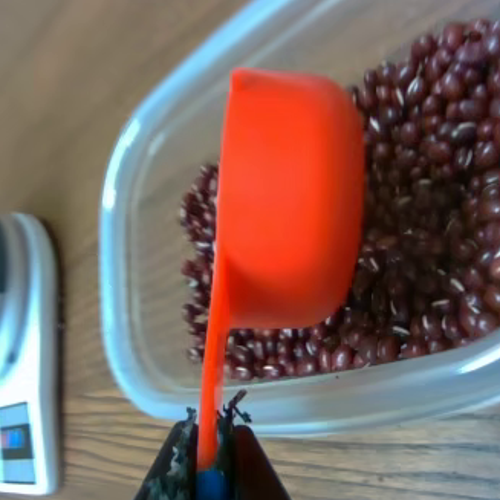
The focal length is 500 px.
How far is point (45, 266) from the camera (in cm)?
36.6
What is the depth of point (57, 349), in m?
0.360
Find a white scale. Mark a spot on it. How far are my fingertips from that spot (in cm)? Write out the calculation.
Where the fingertips would meet: at (224, 449), depth ≈ 9.5 cm
White scale: at (9, 401), depth ≈ 36.2 cm
Forward = object depth − fingertip depth = 36.2 − 9.5 = 26.7 cm
Right of the fingertips ≈ -15.8 cm
Down from the fingertips ≈ 6.4 cm
Total distance = √(forward² + right² + down²) = √(26.7² + (-15.8)² + 6.4²) = 31.7 cm
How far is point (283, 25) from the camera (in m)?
0.149
